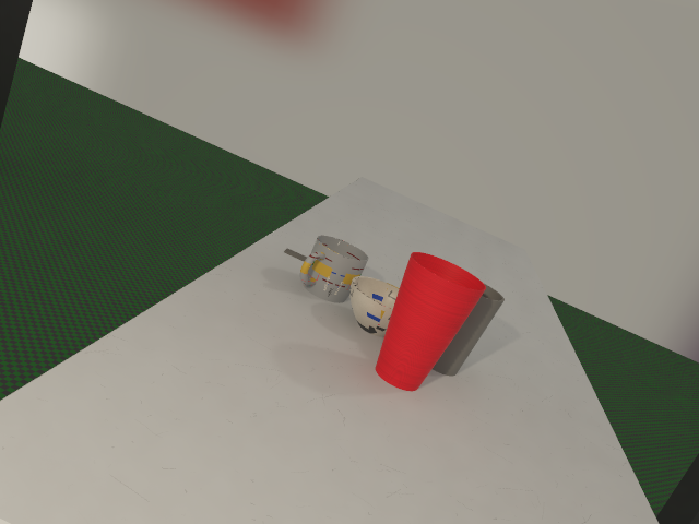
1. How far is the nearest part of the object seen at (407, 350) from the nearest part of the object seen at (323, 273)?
Around 5.2 inches
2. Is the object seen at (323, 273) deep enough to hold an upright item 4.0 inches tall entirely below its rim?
No
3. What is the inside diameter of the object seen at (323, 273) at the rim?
Around 2.9 inches
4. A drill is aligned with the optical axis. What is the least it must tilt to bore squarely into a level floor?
Around 74°
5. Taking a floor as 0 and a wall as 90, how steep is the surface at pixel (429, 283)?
Around 85°
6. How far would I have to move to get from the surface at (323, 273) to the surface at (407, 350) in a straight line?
Around 8.1 inches
